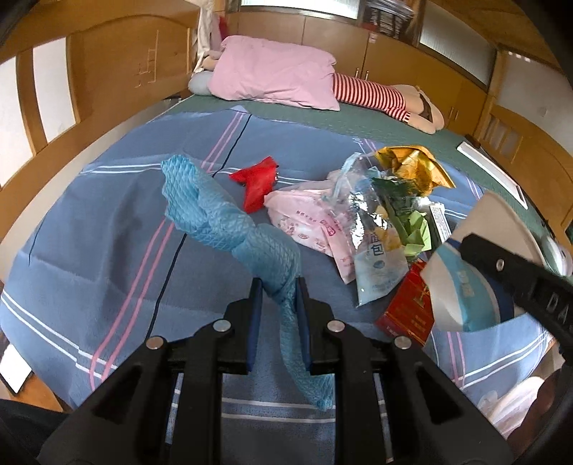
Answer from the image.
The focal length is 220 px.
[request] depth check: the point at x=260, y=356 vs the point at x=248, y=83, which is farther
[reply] The point at x=248, y=83
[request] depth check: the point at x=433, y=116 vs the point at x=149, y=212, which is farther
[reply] The point at x=433, y=116
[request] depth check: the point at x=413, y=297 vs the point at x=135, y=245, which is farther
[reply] The point at x=135, y=245
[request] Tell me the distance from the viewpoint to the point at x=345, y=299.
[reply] 8.1 inches
